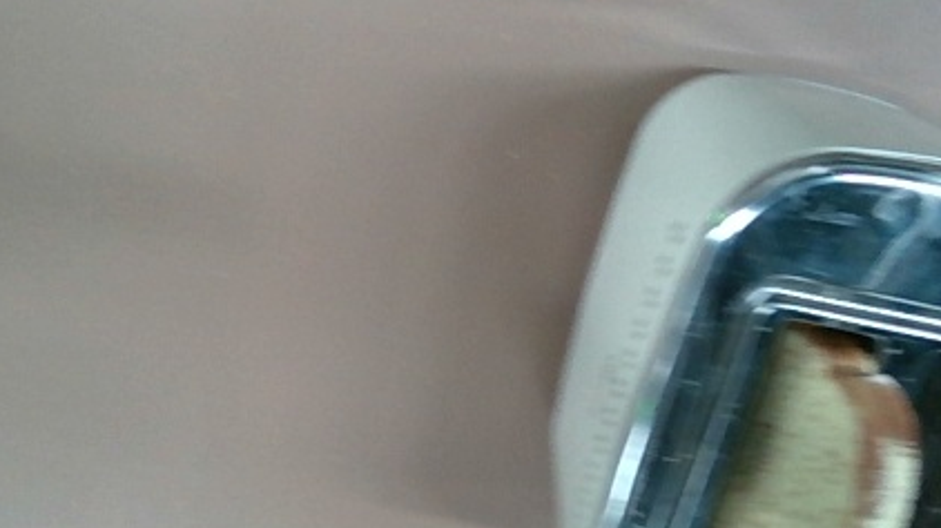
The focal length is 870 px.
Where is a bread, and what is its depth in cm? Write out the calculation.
Pixel: (810, 517)
Opposite edges: (735, 459), (908, 522)
Size in pixels = sqrt((908 - 735)^2 + (522 - 459)^2) = 184 px
True size ≈ 6.2 cm
Distance from the camera = focal length * true size / size in pixels = 870 * 6.2 / 184 = 29.3 cm
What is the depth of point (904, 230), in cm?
26.6
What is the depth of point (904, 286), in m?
0.273
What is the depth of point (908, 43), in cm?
41.2
